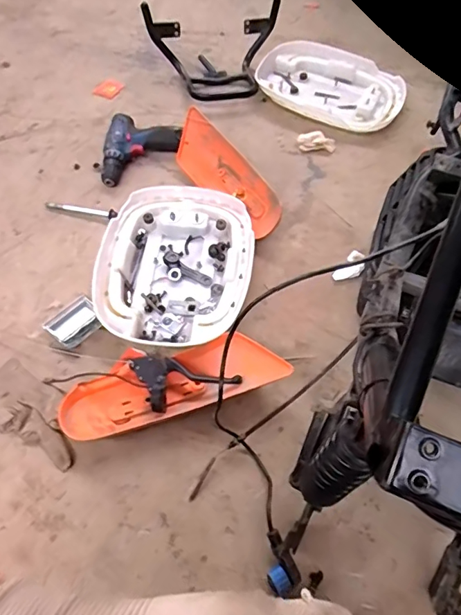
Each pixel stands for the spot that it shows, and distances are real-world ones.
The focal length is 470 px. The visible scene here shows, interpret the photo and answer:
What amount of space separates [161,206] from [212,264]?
17.6 centimetres

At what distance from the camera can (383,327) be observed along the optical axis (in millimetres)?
589

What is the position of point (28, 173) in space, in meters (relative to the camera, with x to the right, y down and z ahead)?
(-0.459, -0.305, 1.066)

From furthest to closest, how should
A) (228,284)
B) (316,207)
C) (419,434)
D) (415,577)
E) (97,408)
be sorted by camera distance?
(316,207), (228,284), (97,408), (415,577), (419,434)

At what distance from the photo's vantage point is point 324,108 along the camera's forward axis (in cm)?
120.1

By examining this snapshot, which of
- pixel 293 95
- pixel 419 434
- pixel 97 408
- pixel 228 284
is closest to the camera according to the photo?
pixel 419 434

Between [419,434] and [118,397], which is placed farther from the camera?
[118,397]

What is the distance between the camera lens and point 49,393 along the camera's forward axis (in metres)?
0.749

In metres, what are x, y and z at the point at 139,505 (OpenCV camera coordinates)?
(-0.132, 0.288, 0.681)

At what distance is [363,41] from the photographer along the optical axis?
5.054ft

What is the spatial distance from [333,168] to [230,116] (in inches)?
12.09

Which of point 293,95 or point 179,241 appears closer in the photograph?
point 179,241

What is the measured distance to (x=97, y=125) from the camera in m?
1.157

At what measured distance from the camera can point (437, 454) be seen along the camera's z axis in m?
0.220

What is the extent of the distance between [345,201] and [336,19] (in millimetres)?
894

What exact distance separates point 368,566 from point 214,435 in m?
0.275

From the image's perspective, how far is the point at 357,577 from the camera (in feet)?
2.084

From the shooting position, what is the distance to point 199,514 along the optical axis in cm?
67.0

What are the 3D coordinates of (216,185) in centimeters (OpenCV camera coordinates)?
(-3.2, -27.4, 105.0)

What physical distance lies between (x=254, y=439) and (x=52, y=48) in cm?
129.0

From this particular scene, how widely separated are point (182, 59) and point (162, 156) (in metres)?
0.465

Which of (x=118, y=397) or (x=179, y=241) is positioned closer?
(x=118, y=397)

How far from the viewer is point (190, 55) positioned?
4.472 ft
